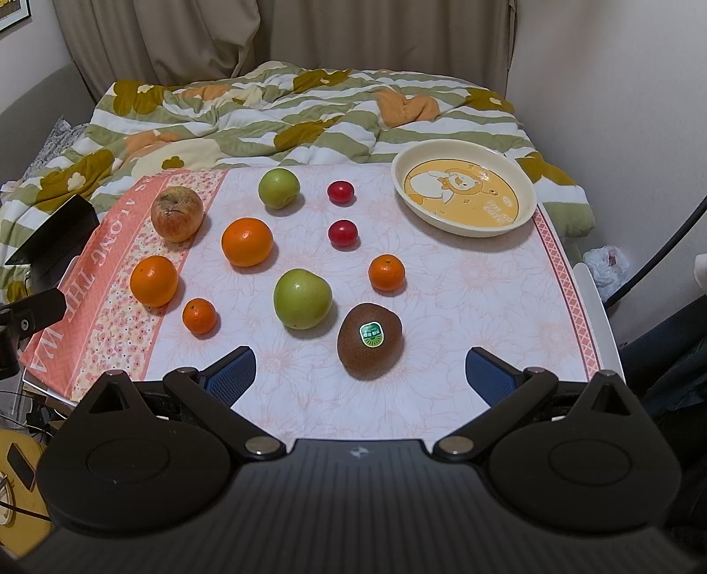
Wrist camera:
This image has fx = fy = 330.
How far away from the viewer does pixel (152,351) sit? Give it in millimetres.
It's 298 millimetres away.

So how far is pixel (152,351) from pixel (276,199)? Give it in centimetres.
I get 23.5 centimetres.

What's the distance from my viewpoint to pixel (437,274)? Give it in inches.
14.1 inches, roughly.

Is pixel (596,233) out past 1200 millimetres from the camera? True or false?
False

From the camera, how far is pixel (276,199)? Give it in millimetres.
Approximately 399 millimetres.

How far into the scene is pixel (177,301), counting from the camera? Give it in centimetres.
Depth: 33.7 centimetres.

